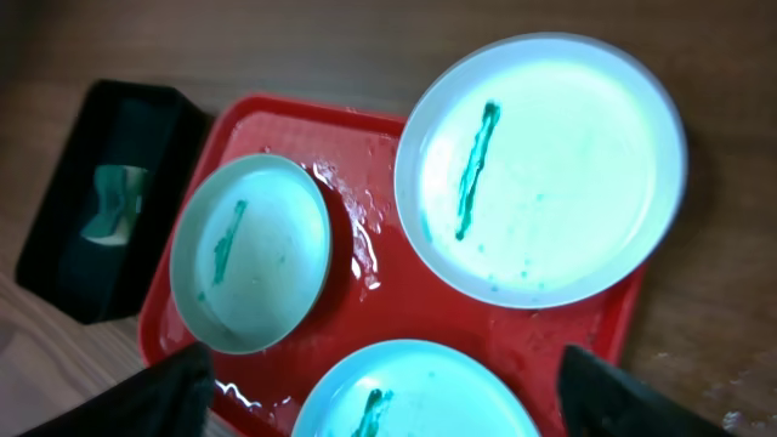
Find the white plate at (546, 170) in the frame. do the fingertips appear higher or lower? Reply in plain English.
In the frame, the fingertips appear lower than the white plate at (546, 170).
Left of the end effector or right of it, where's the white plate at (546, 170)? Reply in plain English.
Right.
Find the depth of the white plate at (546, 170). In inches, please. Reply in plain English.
Estimated at 11.0 inches.
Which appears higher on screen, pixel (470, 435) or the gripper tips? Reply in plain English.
In the picture, the gripper tips appear higher than pixel (470, 435).
